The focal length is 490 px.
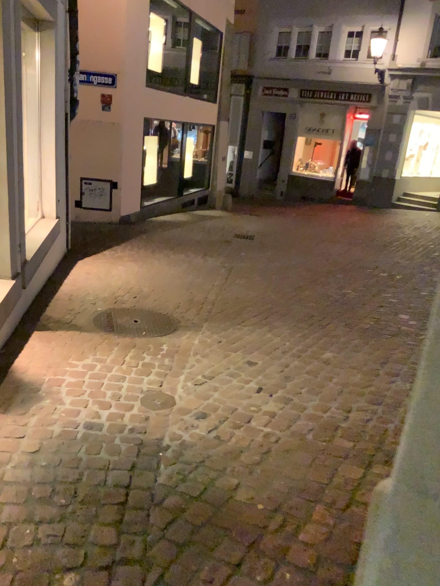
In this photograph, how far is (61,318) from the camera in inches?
147

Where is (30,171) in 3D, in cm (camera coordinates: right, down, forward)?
(-184, -111, 470)

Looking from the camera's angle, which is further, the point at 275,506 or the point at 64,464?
the point at 64,464

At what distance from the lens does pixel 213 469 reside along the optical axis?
2076mm

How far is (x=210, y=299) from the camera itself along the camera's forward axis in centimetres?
455

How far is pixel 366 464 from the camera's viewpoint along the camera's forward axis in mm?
2098

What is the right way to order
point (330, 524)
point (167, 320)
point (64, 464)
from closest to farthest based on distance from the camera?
point (330, 524)
point (64, 464)
point (167, 320)

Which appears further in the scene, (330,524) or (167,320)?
(167,320)

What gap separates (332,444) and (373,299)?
2.61 meters

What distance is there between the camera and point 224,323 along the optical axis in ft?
13.0

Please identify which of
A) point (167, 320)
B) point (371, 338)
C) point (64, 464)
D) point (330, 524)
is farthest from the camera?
point (167, 320)

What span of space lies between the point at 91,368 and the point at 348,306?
2469mm

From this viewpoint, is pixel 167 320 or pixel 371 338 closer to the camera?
pixel 371 338

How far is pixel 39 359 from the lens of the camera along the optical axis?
2975 mm

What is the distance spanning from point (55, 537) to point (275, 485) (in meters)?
0.85

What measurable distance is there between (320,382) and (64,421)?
1472 mm

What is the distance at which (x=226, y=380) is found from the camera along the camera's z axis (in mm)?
2928

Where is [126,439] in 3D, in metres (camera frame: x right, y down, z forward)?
(-0.43, 0.71, 2.26)

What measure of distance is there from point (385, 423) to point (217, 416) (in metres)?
0.84

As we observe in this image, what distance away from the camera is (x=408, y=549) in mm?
1063

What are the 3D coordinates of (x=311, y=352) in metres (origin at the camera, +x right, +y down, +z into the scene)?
(0.64, 0.46, 3.37)

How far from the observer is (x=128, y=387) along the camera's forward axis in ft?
9.06

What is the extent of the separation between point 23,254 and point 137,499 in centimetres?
221
